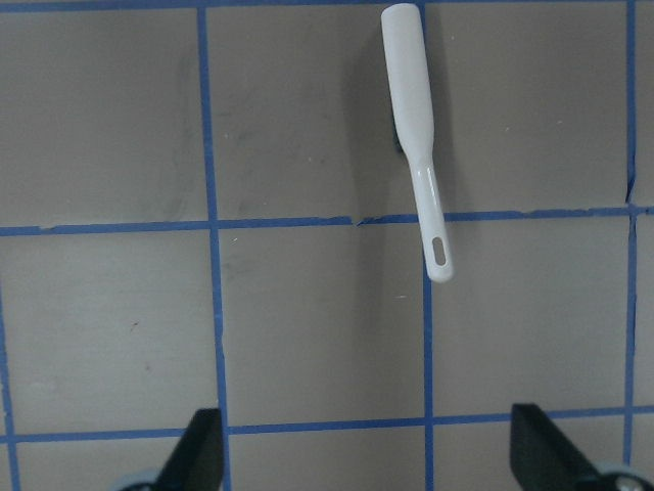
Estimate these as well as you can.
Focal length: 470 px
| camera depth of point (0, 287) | 0.525 meters |
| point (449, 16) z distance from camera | 0.517 meters |
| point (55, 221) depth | 0.521 meters |
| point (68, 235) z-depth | 0.523 meters |
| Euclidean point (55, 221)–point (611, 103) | 0.635 meters |
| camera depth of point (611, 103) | 0.530 meters |
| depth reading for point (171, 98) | 0.514 meters |
